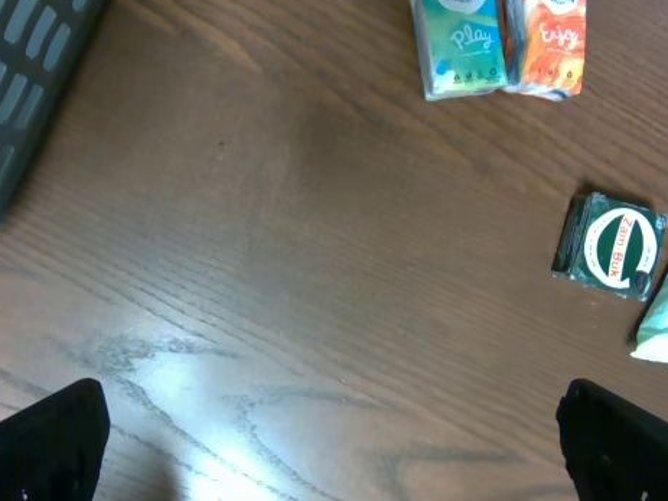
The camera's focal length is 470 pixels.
Prompt: In the wrist view, how should the gripper be shifted to sit in line with the green Kleenex pack near x=456, y=9?
A. right 3 inches, up 3 inches B. left 3 inches, up 3 inches C. left 3 inches, down 3 inches D. right 3 inches, down 3 inches
Response: A.

Prompt: Say the depth of the dark green packet near x=612, y=228.
A. 23 inches B. 13 inches
Response: B.

Prompt: How far are the gripper fingertips from the printed packet near x=546, y=3?
A. 7 inches B. 2 inches C. 4 inches D. 12 inches
Response: D.

Prompt: How far across, left or right, is the dark green packet near x=612, y=228 from the jaws?
A. right 8 inches B. left 8 inches
Response: A.

Prompt: What advance is still needed to bring the fingertips level with the green Kleenex pack near x=456, y=9?
A. 7 inches B. 10 inches
Response: B.

